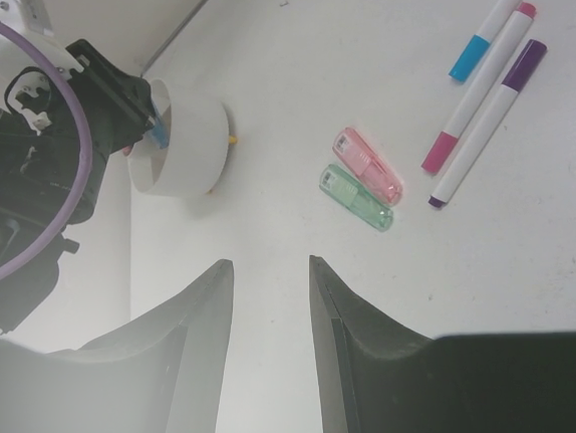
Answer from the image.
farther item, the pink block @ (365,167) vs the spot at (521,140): The pink block @ (365,167)
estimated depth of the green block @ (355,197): 346 mm
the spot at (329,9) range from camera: 399 mm
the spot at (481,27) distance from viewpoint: 271 mm
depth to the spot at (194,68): 631 mm
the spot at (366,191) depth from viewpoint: 343 mm
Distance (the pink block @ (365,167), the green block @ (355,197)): 27 mm
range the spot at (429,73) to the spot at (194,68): 434 mm
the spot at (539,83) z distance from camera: 249 mm
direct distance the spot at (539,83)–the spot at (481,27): 57 mm
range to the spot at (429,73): 308 mm
